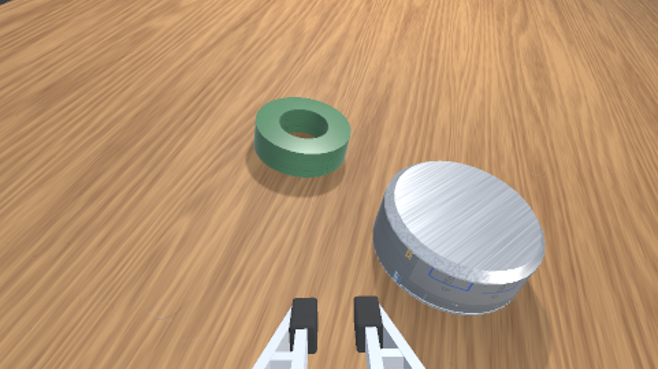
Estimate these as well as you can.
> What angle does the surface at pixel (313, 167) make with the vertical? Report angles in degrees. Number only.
0
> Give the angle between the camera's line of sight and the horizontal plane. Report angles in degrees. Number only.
42
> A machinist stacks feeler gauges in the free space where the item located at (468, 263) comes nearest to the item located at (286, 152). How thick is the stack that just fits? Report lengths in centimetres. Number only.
4.3
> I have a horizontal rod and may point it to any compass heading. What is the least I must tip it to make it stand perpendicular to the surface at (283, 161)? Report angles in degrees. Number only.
0
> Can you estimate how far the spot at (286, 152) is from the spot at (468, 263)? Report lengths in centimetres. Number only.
12.2
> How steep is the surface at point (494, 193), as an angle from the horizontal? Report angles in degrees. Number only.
0
